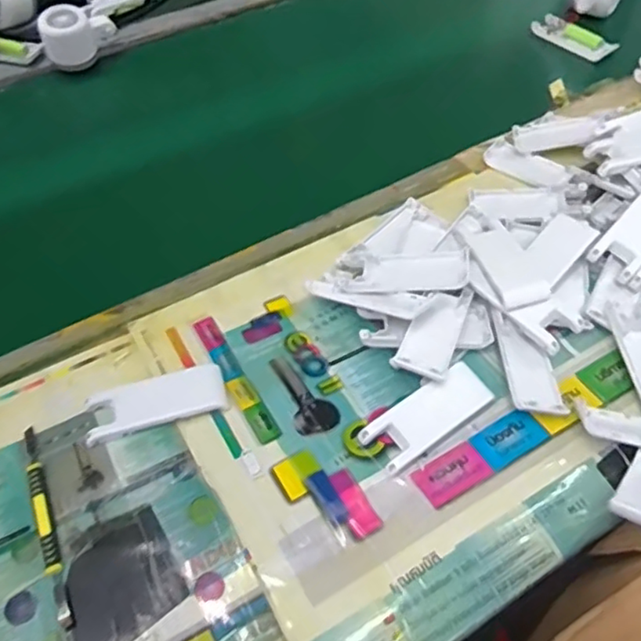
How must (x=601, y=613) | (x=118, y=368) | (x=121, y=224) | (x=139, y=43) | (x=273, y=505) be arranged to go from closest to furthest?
(x=601, y=613)
(x=273, y=505)
(x=118, y=368)
(x=121, y=224)
(x=139, y=43)

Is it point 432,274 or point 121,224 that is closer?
point 432,274

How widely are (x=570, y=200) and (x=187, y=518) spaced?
434mm

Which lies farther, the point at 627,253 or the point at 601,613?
the point at 627,253

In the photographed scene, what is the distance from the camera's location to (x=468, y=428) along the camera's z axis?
0.460 meters

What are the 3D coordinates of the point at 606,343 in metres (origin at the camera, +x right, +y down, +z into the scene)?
(0.229, 0.019, 0.498)

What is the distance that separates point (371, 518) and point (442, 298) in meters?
0.188

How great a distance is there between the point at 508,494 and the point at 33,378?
363mm

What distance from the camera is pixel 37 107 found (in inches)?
29.66

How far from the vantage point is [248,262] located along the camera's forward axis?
559 millimetres

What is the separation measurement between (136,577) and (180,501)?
5.3 centimetres

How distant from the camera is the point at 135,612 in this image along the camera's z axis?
15.22 inches

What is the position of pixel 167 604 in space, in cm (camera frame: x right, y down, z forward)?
(-9.6, 17.8, 38.8)

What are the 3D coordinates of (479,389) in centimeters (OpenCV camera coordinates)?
(11.8, 5.1, 46.2)

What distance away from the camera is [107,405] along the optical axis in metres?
0.464

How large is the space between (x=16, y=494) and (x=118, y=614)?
11.6cm

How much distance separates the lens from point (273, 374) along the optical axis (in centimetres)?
49.0

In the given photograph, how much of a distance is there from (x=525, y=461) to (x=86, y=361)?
0.340 metres

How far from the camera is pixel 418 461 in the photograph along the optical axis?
44.3cm

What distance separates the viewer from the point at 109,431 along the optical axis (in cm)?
45.0

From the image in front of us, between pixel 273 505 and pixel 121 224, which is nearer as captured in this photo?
pixel 273 505

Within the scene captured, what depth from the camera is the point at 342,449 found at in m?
0.447

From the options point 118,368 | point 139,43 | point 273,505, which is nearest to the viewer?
point 273,505
